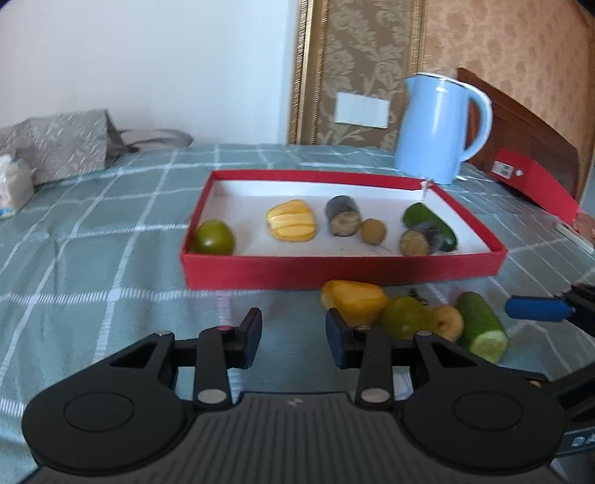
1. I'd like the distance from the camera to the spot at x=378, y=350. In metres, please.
about 0.083 m
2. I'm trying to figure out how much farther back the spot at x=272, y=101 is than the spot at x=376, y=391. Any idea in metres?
about 0.655 m
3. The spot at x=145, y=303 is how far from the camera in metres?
about 0.182 m
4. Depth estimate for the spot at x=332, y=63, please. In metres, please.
about 0.619 m
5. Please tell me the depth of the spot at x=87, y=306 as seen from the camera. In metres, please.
about 0.167 m
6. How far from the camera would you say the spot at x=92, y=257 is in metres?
about 0.215 m
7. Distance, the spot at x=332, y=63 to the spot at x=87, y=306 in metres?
about 0.750 m
